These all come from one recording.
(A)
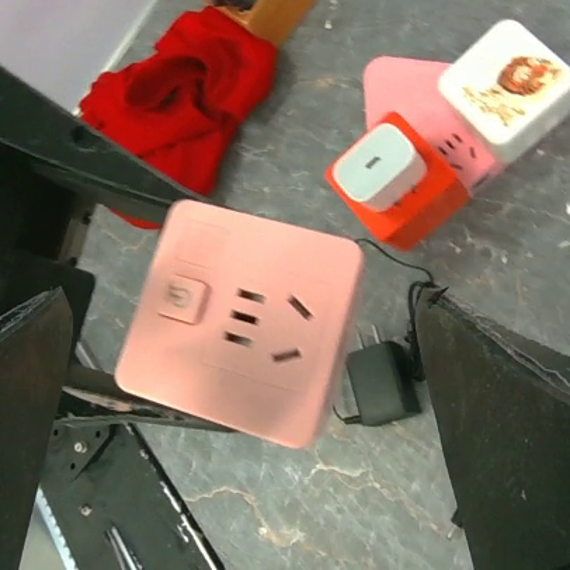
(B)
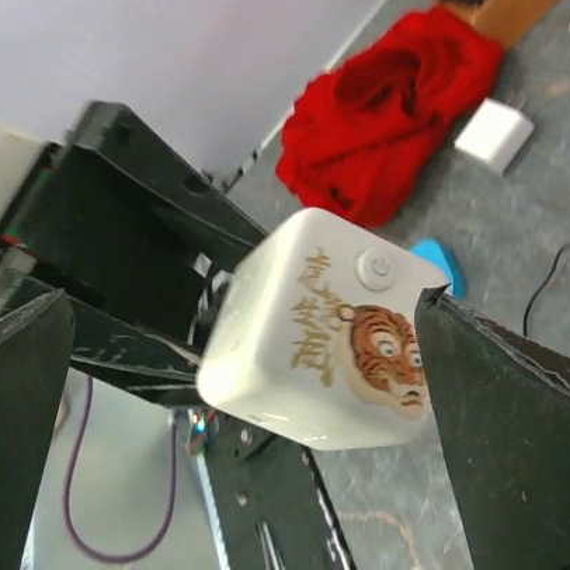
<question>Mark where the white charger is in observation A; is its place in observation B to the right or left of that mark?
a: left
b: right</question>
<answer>b</answer>
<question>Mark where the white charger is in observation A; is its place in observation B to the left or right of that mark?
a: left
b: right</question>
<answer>b</answer>
